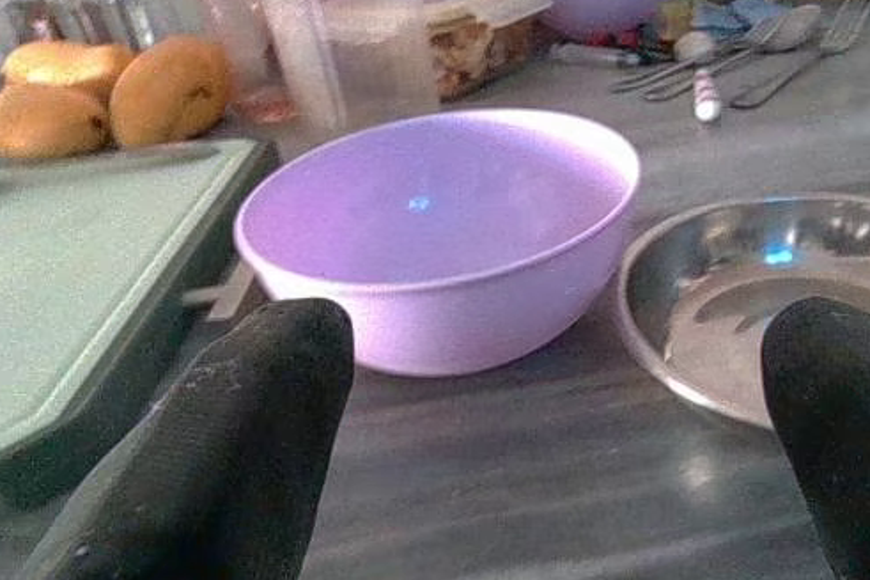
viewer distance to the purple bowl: 30.2 cm
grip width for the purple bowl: 11.3 cm
